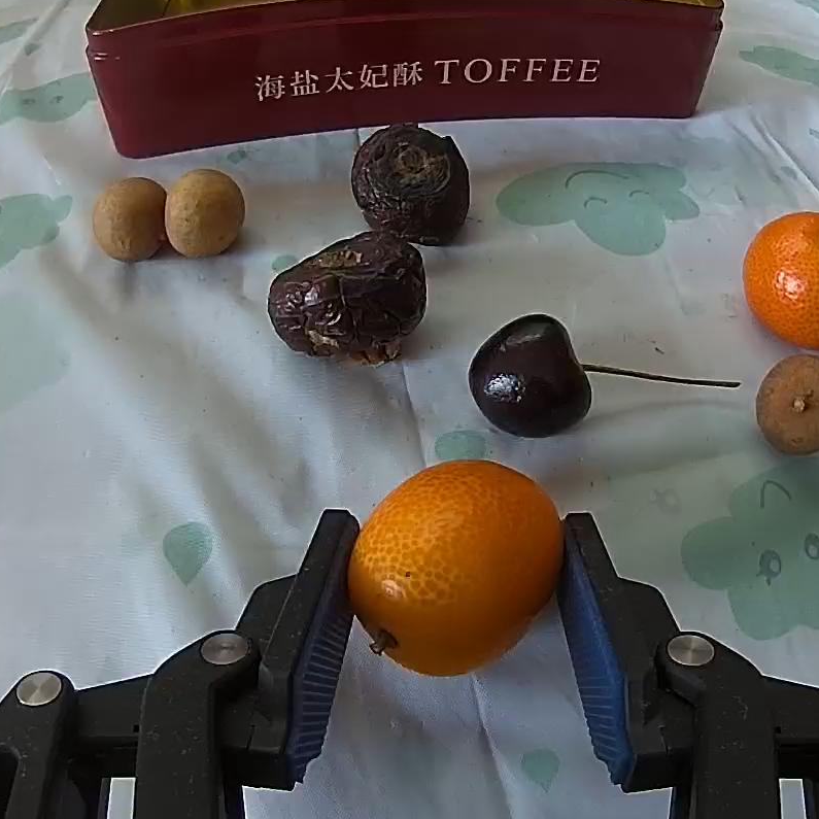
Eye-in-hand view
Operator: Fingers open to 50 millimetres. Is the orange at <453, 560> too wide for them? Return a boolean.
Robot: False
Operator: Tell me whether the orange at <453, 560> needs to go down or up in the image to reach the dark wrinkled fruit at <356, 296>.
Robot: Up.
